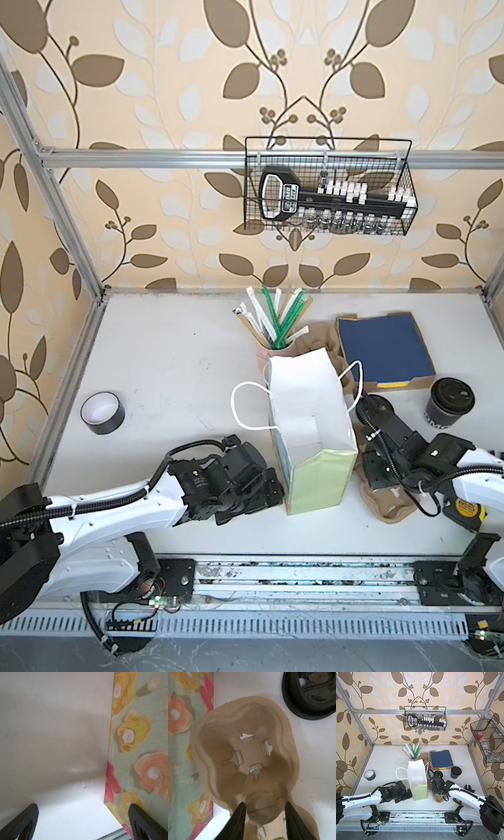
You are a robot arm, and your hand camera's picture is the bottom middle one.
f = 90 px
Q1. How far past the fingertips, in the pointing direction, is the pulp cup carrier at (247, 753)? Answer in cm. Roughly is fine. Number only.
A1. 6

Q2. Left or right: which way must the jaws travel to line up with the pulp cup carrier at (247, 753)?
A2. left

